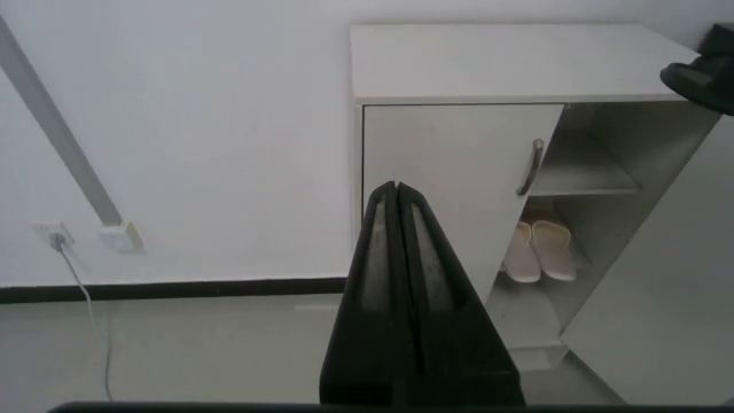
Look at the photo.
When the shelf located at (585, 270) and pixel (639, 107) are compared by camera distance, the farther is the shelf located at (585, 270).
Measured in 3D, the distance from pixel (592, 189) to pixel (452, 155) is 36.8cm.
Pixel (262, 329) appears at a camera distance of 116.9cm.
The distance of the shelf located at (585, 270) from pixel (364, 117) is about 73.8cm.
